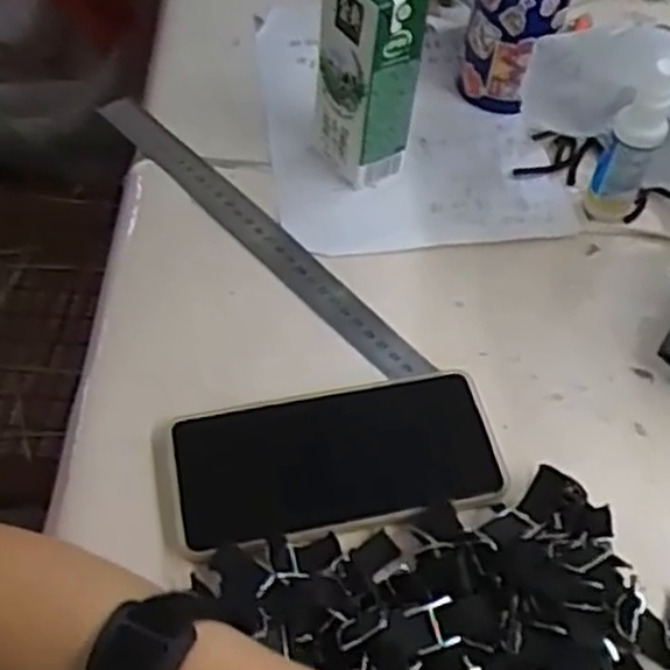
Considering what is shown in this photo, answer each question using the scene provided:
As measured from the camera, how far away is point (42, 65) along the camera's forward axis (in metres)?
1.088

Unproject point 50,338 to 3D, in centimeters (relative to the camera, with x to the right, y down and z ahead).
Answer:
(-24.8, 0.3, 75.2)

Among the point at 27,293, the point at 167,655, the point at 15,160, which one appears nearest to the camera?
the point at 167,655

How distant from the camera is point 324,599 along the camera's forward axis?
39.1 cm

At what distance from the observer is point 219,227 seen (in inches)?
20.87

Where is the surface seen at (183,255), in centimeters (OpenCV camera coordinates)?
(-9.1, -4.8, 51.6)

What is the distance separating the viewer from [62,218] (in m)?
0.824

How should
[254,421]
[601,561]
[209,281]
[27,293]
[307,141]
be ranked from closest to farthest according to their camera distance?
[601,561]
[254,421]
[209,281]
[307,141]
[27,293]

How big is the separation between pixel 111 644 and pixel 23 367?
45.2 cm

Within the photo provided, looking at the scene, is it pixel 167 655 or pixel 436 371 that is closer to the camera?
pixel 167 655

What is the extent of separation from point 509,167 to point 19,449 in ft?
1.423

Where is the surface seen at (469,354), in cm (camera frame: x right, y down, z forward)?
(7.7, 1.1, 49.2)

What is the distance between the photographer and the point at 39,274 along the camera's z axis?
0.796 metres

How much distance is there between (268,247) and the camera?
524mm

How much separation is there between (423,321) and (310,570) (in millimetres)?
164

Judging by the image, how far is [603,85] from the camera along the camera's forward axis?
1.612 feet

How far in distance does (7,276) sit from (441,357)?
478 millimetres

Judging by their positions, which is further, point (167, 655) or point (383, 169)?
point (383, 169)

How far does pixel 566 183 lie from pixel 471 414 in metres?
0.203

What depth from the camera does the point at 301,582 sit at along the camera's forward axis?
400mm

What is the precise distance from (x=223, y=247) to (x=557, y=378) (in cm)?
21.2

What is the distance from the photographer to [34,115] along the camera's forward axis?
3.417 feet

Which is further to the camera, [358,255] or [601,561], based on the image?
[358,255]
